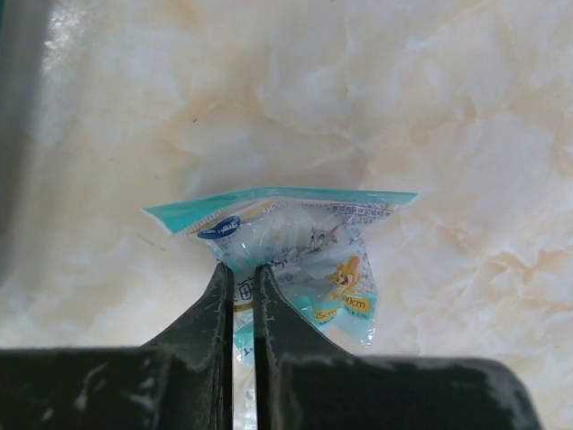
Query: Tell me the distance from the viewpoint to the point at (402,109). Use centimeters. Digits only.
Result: 14.0
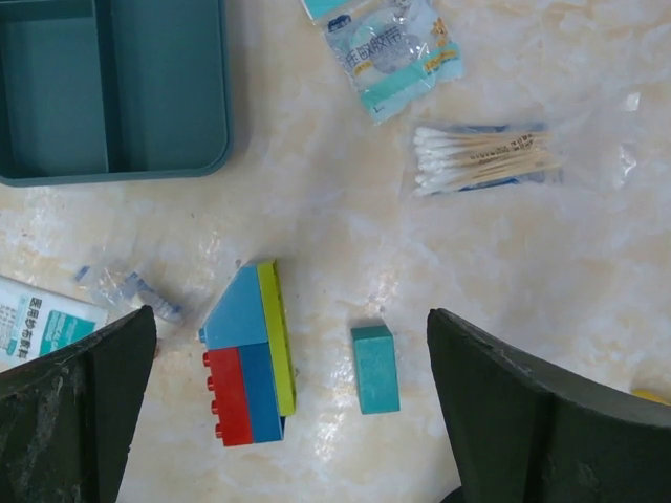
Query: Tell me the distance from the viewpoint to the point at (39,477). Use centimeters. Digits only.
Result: 7.7
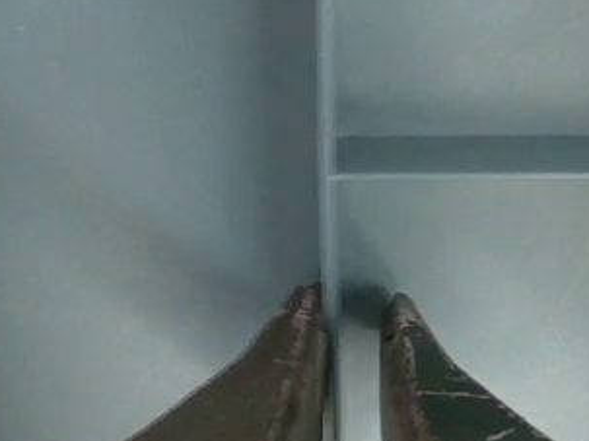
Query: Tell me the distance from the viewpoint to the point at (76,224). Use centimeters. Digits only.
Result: 15.0
